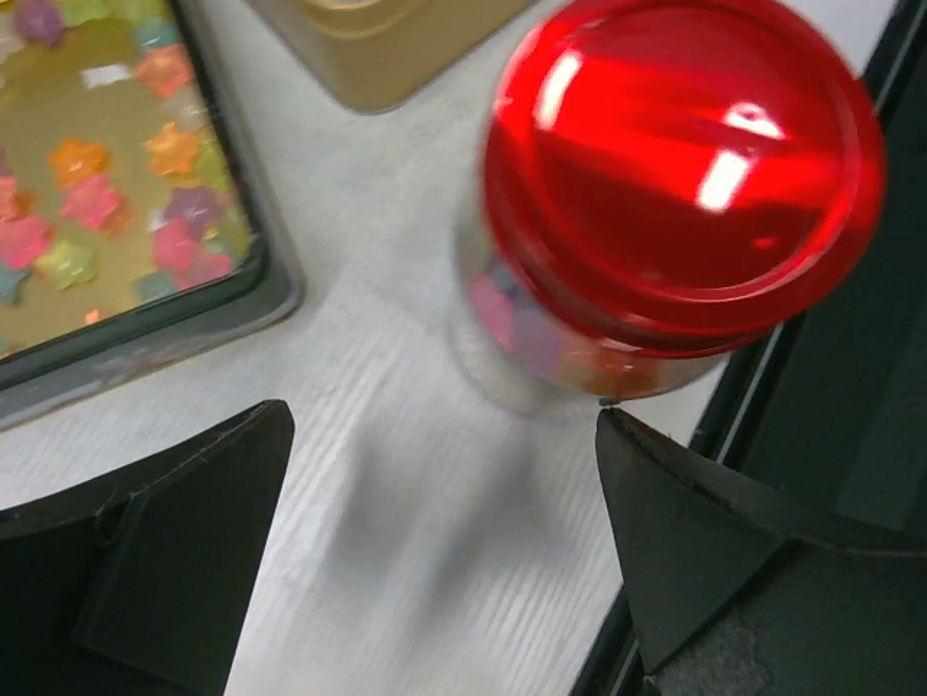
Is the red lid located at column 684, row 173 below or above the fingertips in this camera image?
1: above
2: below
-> 1: above
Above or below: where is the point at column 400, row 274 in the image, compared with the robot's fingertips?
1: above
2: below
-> 1: above
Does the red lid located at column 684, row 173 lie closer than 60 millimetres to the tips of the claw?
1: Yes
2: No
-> 2: No
